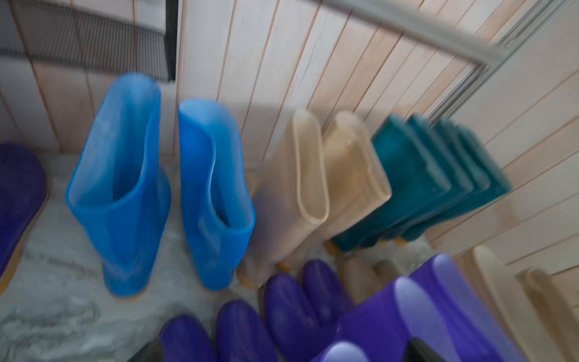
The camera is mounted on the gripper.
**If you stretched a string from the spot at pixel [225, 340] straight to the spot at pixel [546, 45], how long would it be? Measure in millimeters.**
Roughly 829 mm in a straight line.

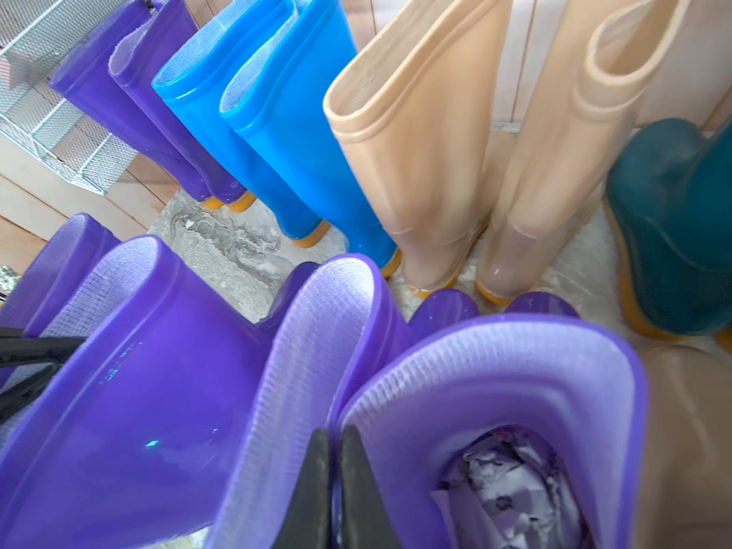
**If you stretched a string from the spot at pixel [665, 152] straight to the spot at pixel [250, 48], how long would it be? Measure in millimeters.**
Roughly 419 mm in a straight line.

